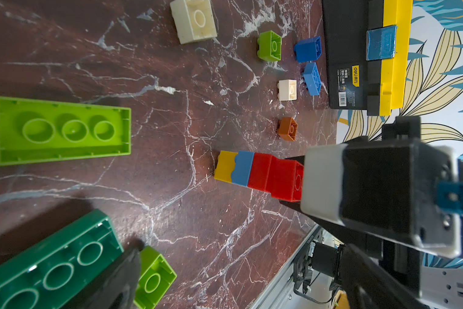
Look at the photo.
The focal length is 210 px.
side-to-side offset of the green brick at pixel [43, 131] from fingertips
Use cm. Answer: left by 11.2
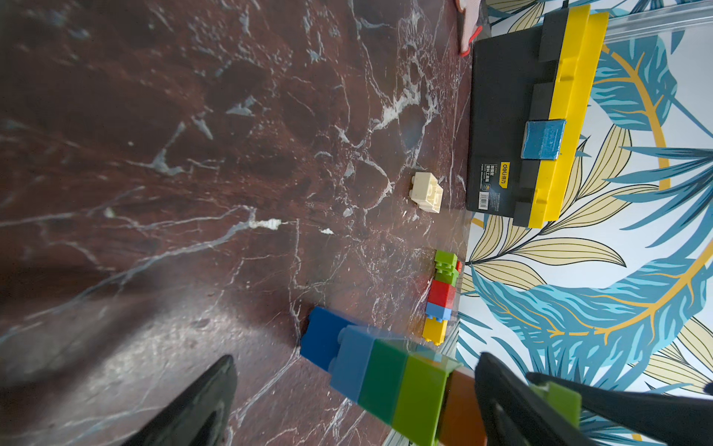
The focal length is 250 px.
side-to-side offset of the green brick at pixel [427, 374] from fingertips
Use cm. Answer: right by 3.3
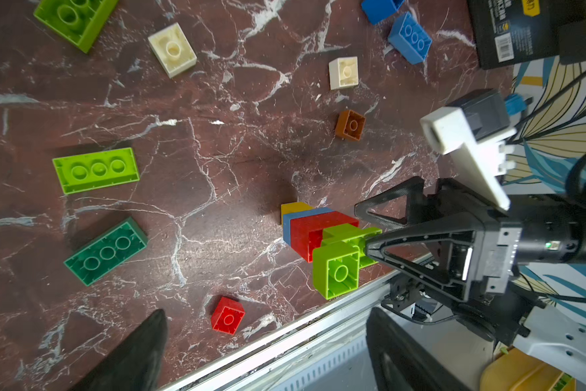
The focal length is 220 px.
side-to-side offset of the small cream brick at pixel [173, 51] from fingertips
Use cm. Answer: left by 9.0
